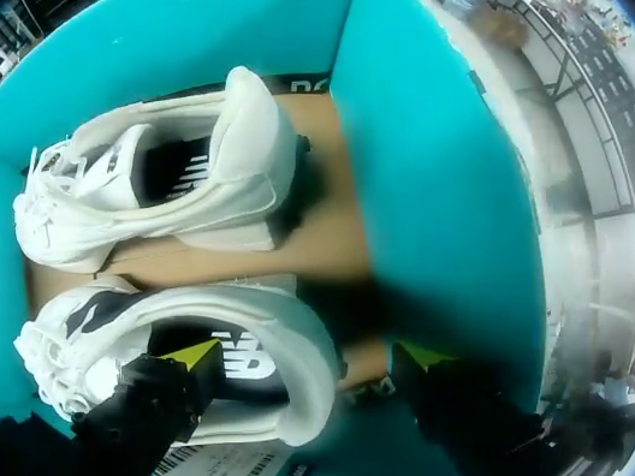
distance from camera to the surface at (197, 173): 14.8 centimetres
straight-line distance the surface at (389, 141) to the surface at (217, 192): 9.6 centimetres
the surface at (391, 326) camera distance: 17.2 centimetres
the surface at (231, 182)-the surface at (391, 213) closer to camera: The surface at (231, 182)
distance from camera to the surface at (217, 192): 10.1 centimetres
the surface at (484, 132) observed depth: 6.6 centimetres
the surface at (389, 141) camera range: 13.3 centimetres
